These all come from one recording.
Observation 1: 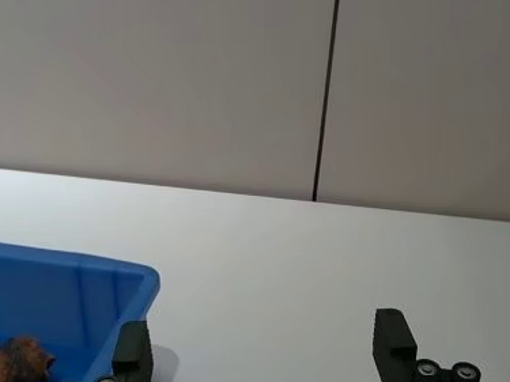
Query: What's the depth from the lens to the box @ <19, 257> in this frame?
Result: 33.0 centimetres
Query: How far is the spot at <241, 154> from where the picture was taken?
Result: 56.3 centimetres
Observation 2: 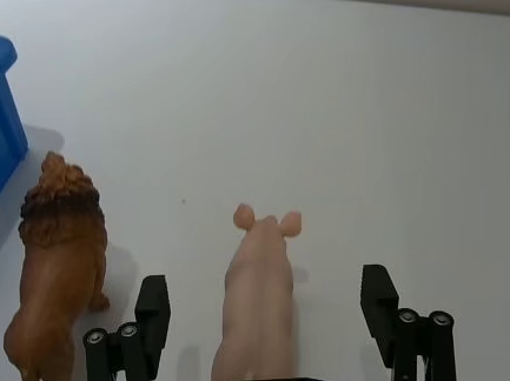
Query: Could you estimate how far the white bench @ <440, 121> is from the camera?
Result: 33.5 centimetres
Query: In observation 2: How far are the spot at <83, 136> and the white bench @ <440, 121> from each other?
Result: 25.1 centimetres
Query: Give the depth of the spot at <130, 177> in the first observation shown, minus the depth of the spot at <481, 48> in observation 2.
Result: 18.5 centimetres
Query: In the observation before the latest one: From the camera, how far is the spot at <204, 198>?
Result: 56.4 centimetres
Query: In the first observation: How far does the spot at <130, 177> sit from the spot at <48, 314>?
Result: 26.6 centimetres
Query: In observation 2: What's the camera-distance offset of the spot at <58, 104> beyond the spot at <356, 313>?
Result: 9.3 centimetres
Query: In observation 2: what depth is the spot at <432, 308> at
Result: 23.5 centimetres
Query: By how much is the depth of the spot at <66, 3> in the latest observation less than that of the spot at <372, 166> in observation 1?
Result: 12.6 centimetres
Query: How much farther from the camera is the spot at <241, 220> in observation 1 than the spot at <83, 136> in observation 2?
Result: 22.0 centimetres
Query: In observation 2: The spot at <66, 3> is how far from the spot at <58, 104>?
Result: 15.5 centimetres
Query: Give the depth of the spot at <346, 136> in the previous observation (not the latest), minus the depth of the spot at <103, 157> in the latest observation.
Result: 24.8 centimetres
